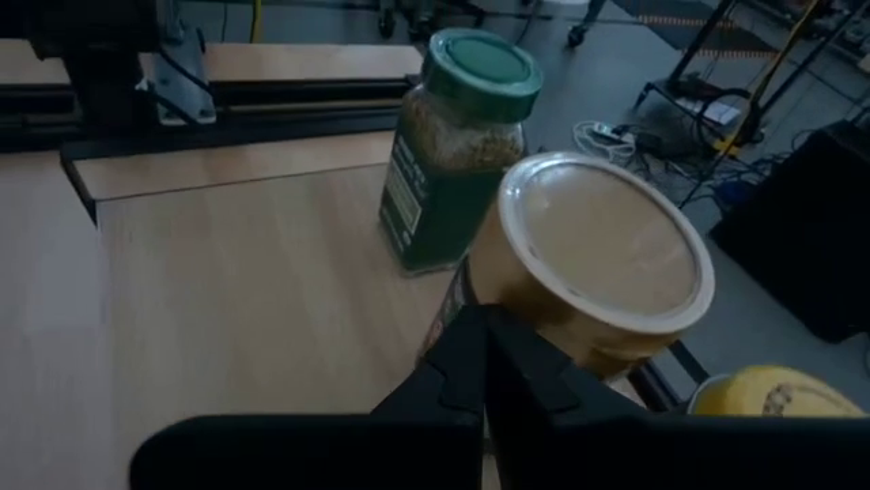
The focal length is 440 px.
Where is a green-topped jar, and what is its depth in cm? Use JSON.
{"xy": [466, 108], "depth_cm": 15.7}
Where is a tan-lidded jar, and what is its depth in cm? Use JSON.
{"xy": [590, 257], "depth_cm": 11.6}
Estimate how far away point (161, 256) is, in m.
0.20
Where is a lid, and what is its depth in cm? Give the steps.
Pixel: (481, 74)
Edge pixels: (426, 56), (538, 94)
Size in pixels = sqrt((538 - 426)**2 + (94 - 56)**2) = 118 px
Actual size ~ 4.2 cm
Depth = focal length * actual size / size in pixels = 440 * 4.2 / 118 = 15.7 cm
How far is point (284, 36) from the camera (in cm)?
202.8
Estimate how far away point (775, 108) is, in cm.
267.9
